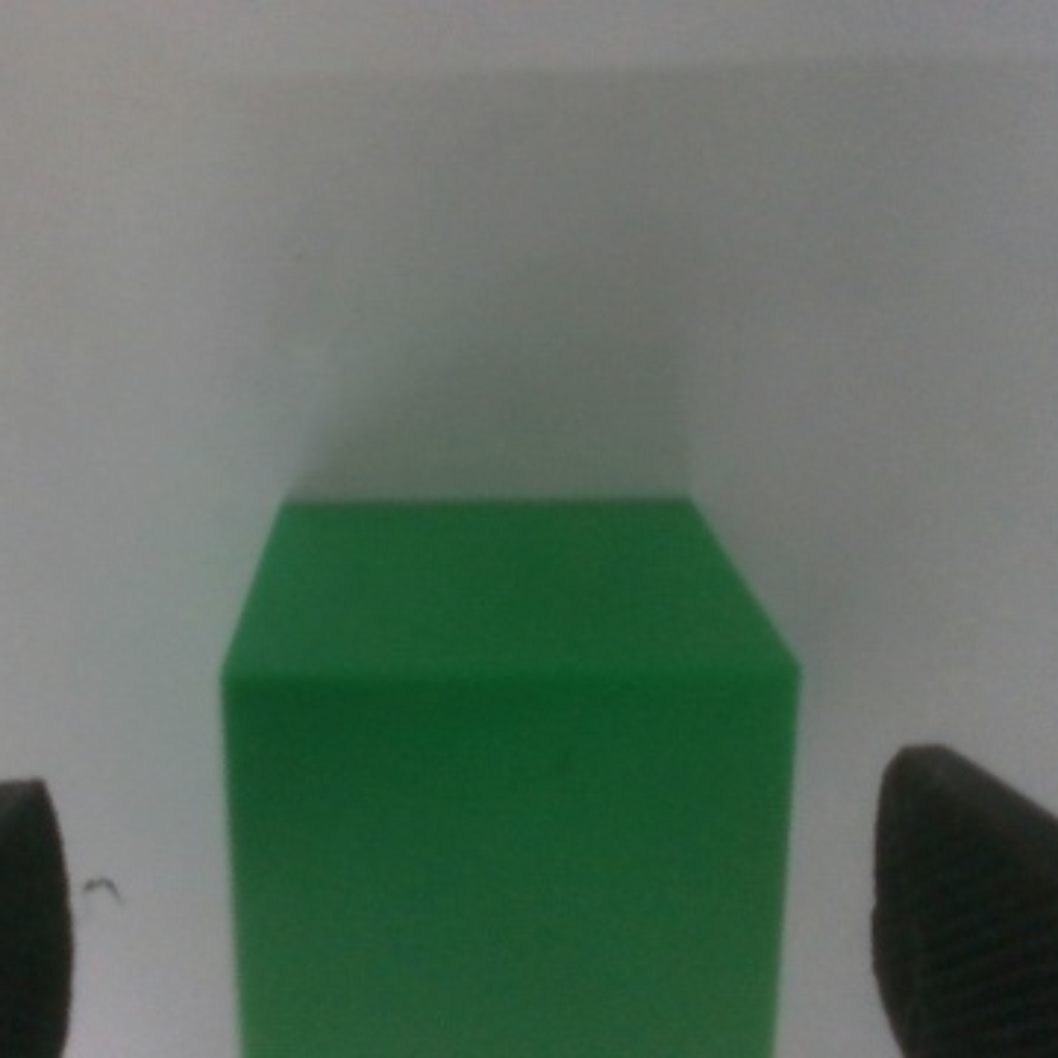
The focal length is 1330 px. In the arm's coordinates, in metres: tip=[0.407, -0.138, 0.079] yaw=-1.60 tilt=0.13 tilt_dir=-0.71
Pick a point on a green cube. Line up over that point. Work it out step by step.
Green cube: pixel (509, 771)
Spot straight below the gripper: (481, 876)
Offset right in the image ≈ 0.003 m
Offset up in the image ≈ 0.010 m
Image right, in the arm's axes = (cos(yaw), sin(yaw)) = (cos(-1.60), sin(-1.60)) = (-0.029, -1.000)
Image up, in the arm's axes = (-sin(yaw), cos(yaw)) = (1.000, -0.029)
Move = offset right × image right + offset up × image up = 0.003 × (-0.029, -1.000) + 0.010 × (1.000, -0.029) = (0.010, -0.003) m
Goal = tip + move = (0.407, -0.138) + (0.010, -0.003) = (0.417, -0.141) m
Length of the move = √(0.010² + (-0.003)²) = 0.010 m
Lined up already (within 0.02 m)? 0.010 < 0.02, so yes
